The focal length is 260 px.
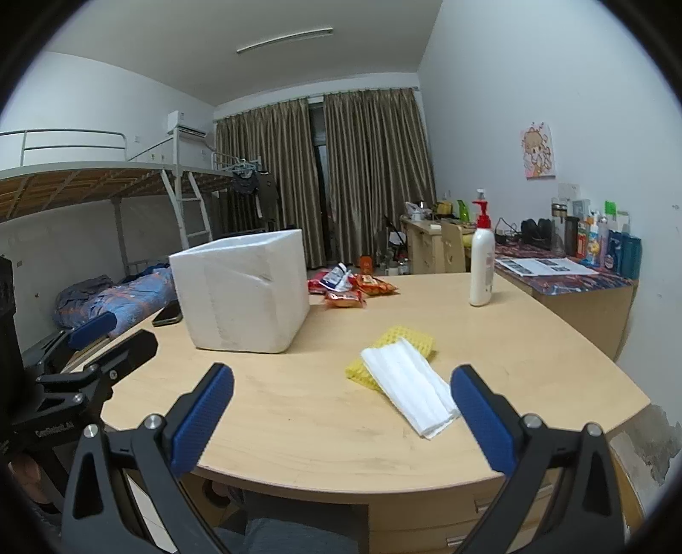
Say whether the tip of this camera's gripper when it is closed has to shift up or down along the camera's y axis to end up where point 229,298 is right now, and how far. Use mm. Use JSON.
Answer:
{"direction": "up", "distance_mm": 25}

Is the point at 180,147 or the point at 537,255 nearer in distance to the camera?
the point at 537,255

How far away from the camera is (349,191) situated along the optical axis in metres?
3.578

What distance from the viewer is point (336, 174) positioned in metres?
3.547

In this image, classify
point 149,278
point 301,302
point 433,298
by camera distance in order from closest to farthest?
point 301,302
point 433,298
point 149,278

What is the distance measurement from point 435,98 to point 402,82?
97.7 centimetres

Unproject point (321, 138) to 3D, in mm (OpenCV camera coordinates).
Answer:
(-309, -2356, 3561)

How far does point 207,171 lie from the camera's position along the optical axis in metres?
2.208

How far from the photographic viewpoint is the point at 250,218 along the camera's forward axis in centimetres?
389.3

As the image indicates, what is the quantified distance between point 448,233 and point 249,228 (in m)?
3.528

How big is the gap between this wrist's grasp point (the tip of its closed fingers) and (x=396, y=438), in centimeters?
13.4

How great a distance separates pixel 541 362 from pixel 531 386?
0.060 m

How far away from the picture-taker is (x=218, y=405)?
0.090 metres

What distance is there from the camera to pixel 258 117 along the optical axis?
3374 mm

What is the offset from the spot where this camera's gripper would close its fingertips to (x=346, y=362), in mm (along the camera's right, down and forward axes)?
(6, 59, 208)

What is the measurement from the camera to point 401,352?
289 millimetres

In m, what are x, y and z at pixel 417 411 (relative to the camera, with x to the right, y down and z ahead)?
(0.071, 0.112, 0.218)

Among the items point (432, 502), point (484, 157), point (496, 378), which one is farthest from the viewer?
point (484, 157)

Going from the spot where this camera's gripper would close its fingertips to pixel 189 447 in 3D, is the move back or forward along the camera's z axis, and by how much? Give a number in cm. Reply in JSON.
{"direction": "back", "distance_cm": 6.5}

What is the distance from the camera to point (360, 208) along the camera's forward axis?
11.890 feet

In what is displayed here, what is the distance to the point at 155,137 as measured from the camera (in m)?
2.269

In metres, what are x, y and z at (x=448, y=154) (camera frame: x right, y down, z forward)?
(1.240, -1.580, 2.555)

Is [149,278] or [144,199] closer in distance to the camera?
[149,278]

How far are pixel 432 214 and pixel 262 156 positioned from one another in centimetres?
269.8

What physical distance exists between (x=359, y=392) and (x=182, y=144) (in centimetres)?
407.0

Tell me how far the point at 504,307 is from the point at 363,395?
1.146ft

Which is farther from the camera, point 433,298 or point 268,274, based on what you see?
point 433,298
